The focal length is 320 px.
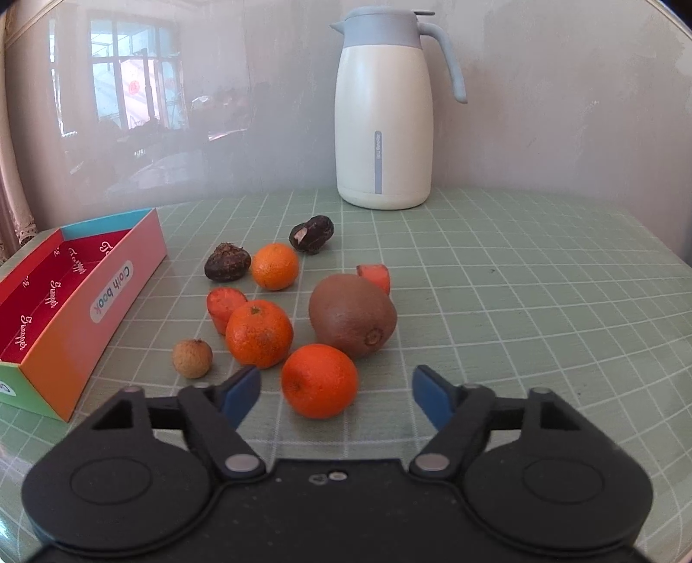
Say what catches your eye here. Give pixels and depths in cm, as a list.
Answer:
- red-lined box (86, 329): 17.7 cm
- pale longan (192, 357): 17.1 cm
- brown kiwi (352, 321): 17.2 cm
- grey-blue lid (381, 29): 26.1 cm

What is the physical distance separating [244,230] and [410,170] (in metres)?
0.205

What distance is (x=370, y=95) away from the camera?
304 millimetres

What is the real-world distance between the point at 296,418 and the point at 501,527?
0.135 m

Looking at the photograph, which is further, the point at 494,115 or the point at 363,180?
the point at 494,115

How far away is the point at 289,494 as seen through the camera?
4.8 cm

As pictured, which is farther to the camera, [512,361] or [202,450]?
[512,361]

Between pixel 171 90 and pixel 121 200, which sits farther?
pixel 121 200

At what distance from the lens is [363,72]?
11.58 inches

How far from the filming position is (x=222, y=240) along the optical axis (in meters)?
0.336

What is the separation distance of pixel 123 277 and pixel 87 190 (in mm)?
442

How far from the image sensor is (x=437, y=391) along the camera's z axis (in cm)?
10.2

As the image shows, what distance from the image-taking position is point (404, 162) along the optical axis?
0.342m

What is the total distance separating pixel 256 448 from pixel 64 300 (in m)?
0.281

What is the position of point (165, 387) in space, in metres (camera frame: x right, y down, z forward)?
(-0.109, 0.058, 0.175)

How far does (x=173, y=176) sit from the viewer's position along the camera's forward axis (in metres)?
0.469

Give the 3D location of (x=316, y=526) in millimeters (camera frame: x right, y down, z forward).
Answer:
(-4, 36, 41)

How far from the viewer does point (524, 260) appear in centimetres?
27.8
